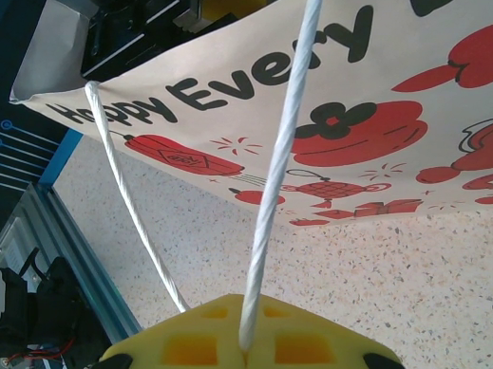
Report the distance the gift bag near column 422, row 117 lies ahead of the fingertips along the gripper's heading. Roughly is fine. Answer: 59 millimetres forward.
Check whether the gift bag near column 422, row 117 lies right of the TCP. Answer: Yep.
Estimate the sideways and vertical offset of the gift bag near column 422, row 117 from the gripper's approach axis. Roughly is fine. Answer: 63 millimetres right, 33 millimetres up.
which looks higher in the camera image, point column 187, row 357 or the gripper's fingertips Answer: The gripper's fingertips.
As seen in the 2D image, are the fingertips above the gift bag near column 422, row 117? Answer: Nope.
